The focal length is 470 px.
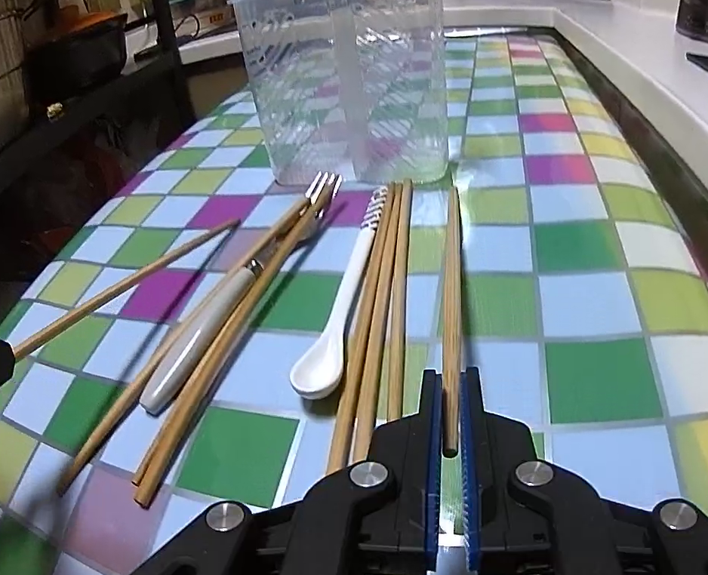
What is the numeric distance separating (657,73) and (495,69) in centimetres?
23.8

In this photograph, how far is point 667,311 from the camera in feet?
0.62

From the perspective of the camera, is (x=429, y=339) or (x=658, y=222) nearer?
(x=429, y=339)

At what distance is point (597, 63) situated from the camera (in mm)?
474

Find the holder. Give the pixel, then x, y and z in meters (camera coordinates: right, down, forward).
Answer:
(352,80), at (-0.006, -0.143, 0.300)

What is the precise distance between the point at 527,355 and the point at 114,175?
0.91 m

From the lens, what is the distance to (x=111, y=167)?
33.16 inches

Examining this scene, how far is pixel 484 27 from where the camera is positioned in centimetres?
75.1

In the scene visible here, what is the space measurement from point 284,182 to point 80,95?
0.68 meters

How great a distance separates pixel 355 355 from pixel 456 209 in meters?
0.13

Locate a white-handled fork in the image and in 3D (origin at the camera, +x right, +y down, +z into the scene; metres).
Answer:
[208,336], at (-0.077, 0.026, 0.234)

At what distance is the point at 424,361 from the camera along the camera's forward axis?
207 mm

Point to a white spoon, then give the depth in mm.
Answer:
(337, 329), 224 mm

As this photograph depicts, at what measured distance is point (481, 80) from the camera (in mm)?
504

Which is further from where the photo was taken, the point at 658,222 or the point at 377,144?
the point at 377,144

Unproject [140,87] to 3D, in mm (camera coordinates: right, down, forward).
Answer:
(-457, -393, 813)

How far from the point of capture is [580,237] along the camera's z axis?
24.7cm

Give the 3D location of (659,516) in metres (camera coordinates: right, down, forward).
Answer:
(0.048, 0.039, 0.057)

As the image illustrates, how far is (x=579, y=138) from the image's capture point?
34.2 cm

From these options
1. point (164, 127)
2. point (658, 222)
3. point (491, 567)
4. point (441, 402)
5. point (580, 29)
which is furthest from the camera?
point (164, 127)
